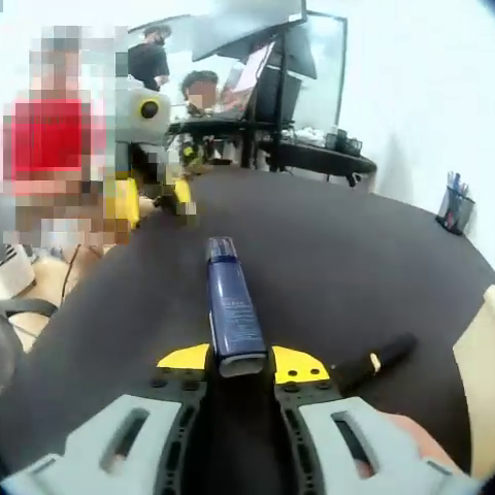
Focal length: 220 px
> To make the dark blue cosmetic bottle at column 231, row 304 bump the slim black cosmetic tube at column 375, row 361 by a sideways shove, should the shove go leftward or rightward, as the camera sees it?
rightward
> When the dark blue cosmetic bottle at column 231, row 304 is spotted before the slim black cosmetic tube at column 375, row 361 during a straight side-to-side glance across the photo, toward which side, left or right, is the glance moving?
right
